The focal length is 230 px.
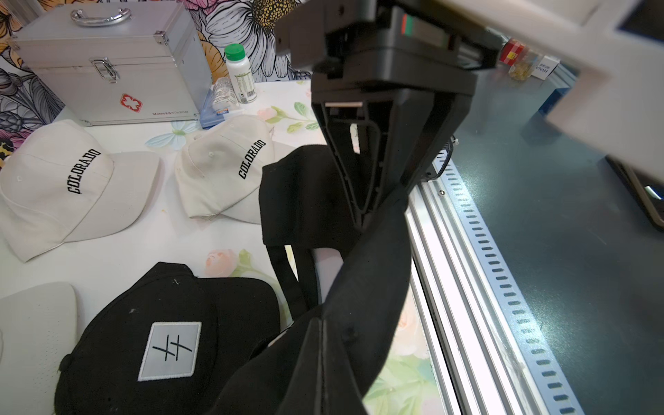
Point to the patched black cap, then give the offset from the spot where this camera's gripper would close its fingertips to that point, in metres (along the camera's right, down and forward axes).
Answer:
(172,344), offset (-0.164, 0.095, 0.154)

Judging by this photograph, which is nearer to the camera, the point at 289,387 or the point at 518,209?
the point at 289,387

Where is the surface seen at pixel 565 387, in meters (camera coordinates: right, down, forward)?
(0.289, 0.210, 0.279)

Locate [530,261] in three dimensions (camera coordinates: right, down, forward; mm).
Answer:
(318, 88, 359)

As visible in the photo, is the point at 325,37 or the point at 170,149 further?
the point at 170,149

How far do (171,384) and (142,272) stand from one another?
0.570 ft

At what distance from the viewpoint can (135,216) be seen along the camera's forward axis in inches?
15.15

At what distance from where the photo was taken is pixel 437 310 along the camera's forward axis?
0.32 metres

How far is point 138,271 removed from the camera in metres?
0.35

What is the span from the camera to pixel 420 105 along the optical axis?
3.97 inches

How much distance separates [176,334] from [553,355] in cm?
45.8

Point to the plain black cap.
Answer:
[374, 273]

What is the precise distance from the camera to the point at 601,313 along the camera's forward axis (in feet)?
1.05

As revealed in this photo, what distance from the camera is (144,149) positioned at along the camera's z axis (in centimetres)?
47.6

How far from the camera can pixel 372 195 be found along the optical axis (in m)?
0.13

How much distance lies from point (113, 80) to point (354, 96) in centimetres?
55.8

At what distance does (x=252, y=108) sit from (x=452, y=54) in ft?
1.70

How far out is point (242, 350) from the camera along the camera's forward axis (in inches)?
10.85

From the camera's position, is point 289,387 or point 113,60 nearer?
point 289,387
